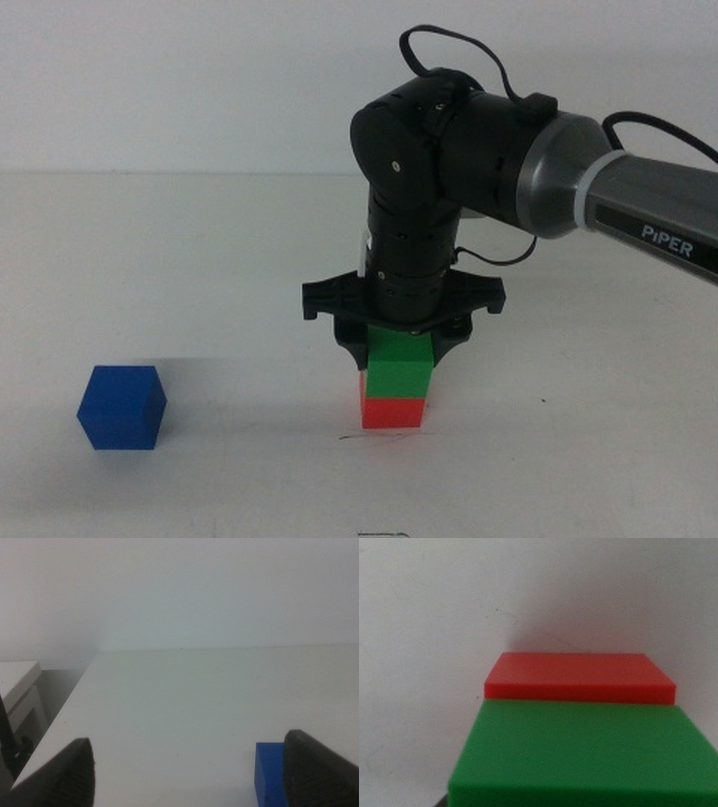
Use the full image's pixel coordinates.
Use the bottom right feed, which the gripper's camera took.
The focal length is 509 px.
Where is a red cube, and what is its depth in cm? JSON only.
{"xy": [580, 677], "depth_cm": 14.3}
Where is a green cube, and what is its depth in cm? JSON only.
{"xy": [600, 798], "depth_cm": 9.0}
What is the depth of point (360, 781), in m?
0.183
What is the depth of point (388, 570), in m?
0.167
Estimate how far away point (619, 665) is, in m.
0.156
